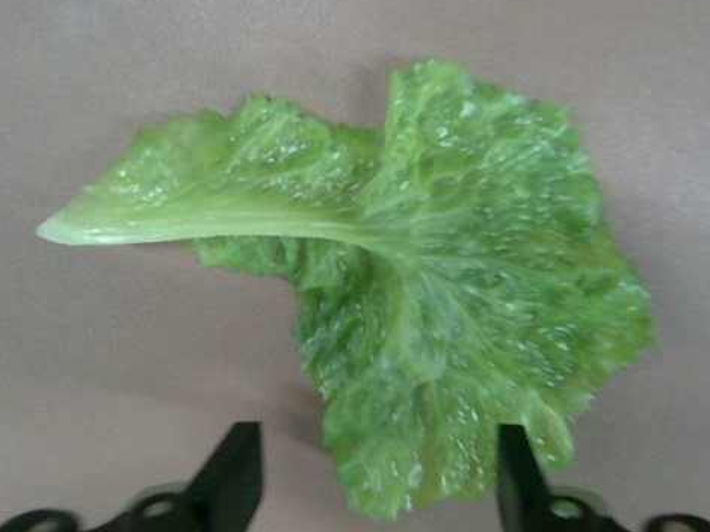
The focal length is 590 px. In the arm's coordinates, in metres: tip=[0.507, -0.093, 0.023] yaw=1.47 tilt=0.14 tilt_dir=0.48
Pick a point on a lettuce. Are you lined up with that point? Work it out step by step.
Lettuce: at (472, 300)
Spot straight below the gripper: (377, 455)
Error right in the image ≈ 0.029 m
Error up in the image ≈ 0.045 m
Image right, in the arm's axes = (cos(yaw), sin(yaw)) = (cos(1.47), sin(1.47)) = (0.101, 0.995)
Image up, in the arm's axes = (-sin(yaw), cos(yaw)) = (-0.995, 0.101)
Move = error right · image right + error up · image up = 0.029 · (0.101, 0.995) + 0.045 · (-0.995, 0.101) = (-0.042, 0.033) m
Target = tip + move = (0.507, -0.093) + (-0.042, 0.033) = (0.465, -0.060) m
Length of the move = √((-0.042)² + 0.033²) = 0.053 m
Lined up (within 0.02 m)? 0.053 ≥ 0.02, so no
